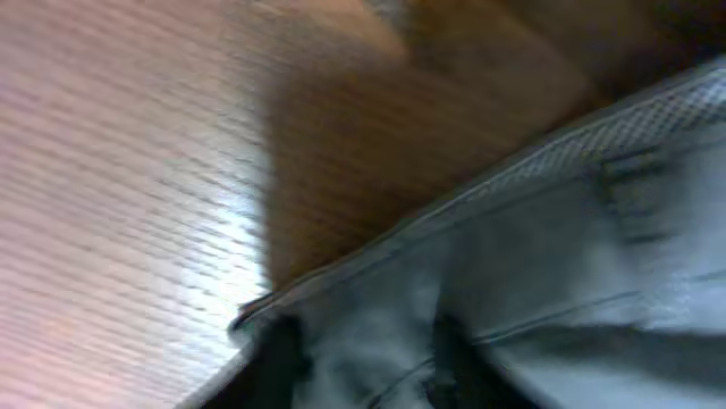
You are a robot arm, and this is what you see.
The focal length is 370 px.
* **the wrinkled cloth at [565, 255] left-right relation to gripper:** right
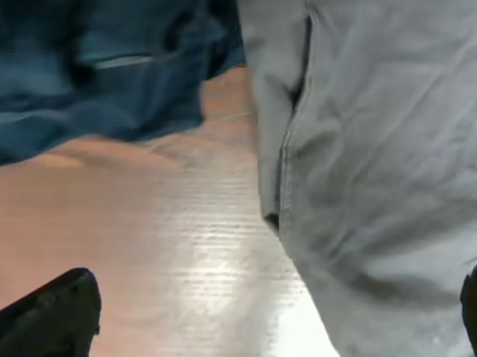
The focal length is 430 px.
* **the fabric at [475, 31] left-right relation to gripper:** right
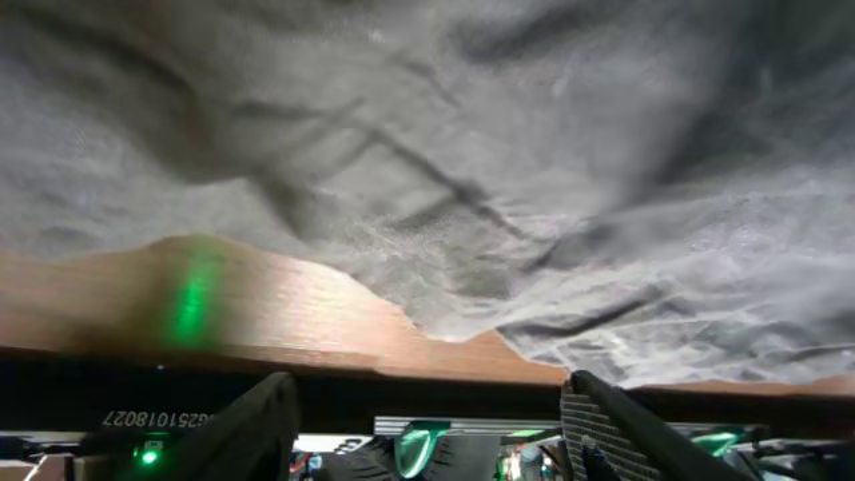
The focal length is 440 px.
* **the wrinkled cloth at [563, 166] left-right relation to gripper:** right
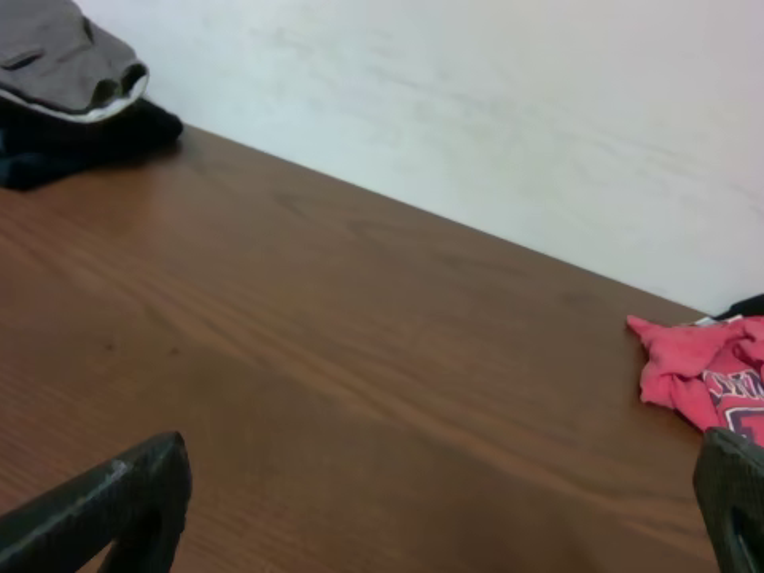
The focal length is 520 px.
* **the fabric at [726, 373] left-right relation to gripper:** right
